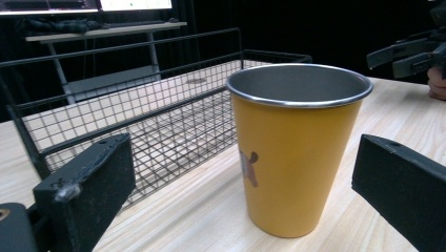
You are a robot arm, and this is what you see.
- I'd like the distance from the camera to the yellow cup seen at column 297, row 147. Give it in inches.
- 4.7 inches
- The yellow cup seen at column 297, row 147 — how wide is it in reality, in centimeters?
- 6.8 centimeters
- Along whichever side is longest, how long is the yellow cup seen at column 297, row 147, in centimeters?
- 12.0 centimeters
